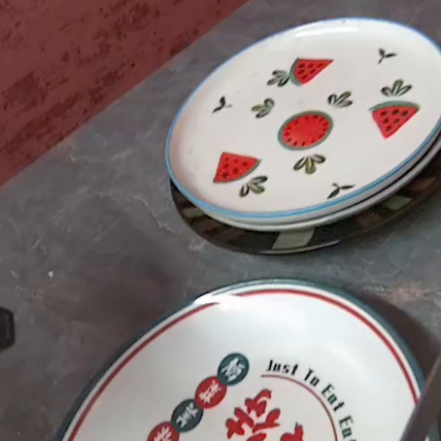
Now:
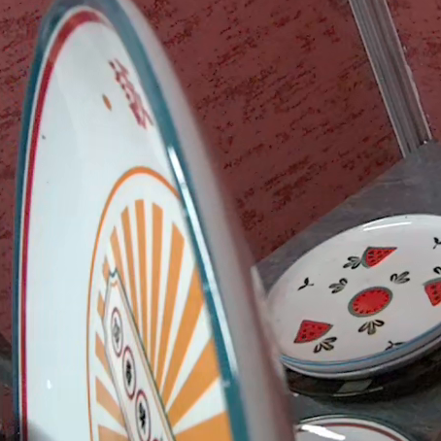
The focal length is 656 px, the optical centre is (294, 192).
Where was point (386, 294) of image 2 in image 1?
[324, 121]
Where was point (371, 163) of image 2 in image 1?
out of view
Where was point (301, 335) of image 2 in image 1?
[222, 173]
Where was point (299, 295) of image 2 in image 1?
[215, 120]
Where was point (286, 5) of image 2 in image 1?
out of view
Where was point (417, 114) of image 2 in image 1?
out of view
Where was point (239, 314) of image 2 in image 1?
moved
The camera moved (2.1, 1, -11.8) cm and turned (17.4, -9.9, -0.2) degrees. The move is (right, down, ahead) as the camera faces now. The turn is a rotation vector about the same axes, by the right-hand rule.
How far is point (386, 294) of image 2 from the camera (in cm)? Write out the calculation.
Same point in image 1: (324, 121)
Lens distortion: small, but non-square pixels can throw off triangulation
Estimated depth ≈ 56.4 cm
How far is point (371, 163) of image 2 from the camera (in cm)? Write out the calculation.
Same point in image 1: out of view, so can't triangulate
Estimated depth ≈ 94.5 cm
